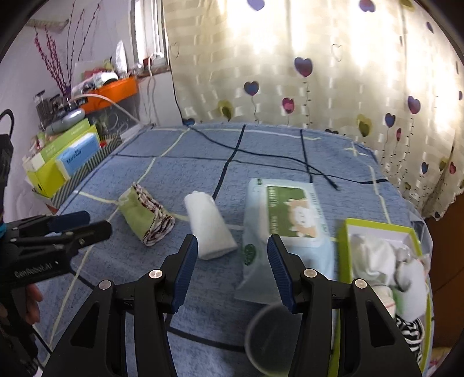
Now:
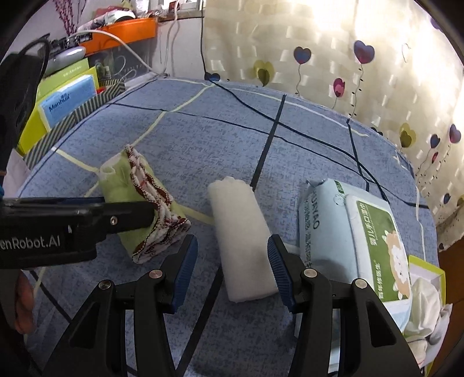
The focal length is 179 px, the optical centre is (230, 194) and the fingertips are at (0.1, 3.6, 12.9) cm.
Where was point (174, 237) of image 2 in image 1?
[166, 229]
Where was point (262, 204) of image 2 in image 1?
[220, 205]
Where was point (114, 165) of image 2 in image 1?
[127, 195]
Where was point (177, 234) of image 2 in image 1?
[168, 227]
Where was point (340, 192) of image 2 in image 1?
[258, 184]
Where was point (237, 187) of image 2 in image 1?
[199, 196]
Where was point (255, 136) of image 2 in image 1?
[217, 164]
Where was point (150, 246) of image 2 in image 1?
[152, 234]
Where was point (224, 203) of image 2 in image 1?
[194, 206]
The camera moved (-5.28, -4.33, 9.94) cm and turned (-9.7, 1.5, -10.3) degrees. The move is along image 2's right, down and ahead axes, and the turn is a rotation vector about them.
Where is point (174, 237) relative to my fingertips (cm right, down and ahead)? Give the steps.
Same point in image 1: (166, 229)
Lens distortion: small
With the camera's turn undone = (166, 229) rotated by (9.7, -1.5, 10.3) degrees = (159, 186)
Shift in y = 186 - 237 = -51 px
Pixels from centre = 186 - 194 = -8 px
Depth = (focal length * move down - pixels from centre * move ahead) / shift = (179 * (-4.33) - (-8) * 9.94) / (-51) = (-775.07 - (-79.52)) / (-51) = -695.55 / (-51) = 13.6 cm
Right of the camera ~ -4.5 cm
Down from the camera ~ 3.4 cm
Offset = (right, down, depth) - fingertips = (-4.5, 3.4, 13.6) - (0.1, 3.6, 12.9) = (-4.6, -0.2, 0.7) cm
Would the fingertips close on that exact spot? maybe
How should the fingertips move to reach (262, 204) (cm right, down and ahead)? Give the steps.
Same point in image 1: (220, 205)
Lens distortion: small
With the camera's turn undone = (220, 205) rotated by (9.7, -1.5, 10.3) degrees = (216, 172)
Shift in x = 216 - 262 = -46 px
Pixels from centre = 216 - 230 = -14 px
Depth = (focal length * move right - pixels from centre * move ahead) / shift = (179 * (-5.28) - (-14) * 9.94) / (-46) = (-945.12 - (-139.16)) / (-46) = -805.96 / (-46) = 17.5 cm
Right of the camera = (x - centre x) * depth / focal length = (262 - 230) * 17.5 / 179 = 3.1 cm
Down from the camera = (y - centre y) * depth / focal length = (204 - 194) * 17.5 / 179 = 1.0 cm
Offset = (right, down, depth) - fingertips = (3.1, 1.0, 17.5) - (0.1, 3.6, 12.9) = (3.0, -2.6, 4.6) cm
Would the fingertips close on that exact spot? no
